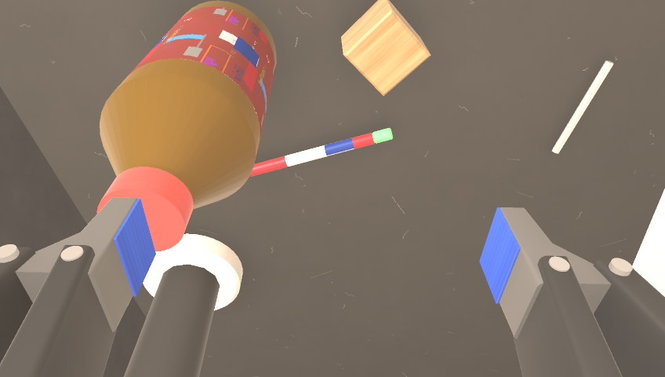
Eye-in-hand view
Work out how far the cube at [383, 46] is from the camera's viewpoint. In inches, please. 9.9 in from the camera.
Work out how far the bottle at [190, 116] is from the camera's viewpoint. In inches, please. 6.7 in from the camera.
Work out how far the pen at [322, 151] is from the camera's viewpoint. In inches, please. 12.9 in from the camera.
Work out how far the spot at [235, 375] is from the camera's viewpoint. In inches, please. 20.8 in from the camera.
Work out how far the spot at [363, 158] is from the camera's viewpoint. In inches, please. 13.5 in from the camera.
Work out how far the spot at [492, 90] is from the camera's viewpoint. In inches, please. 12.2 in from the camera.
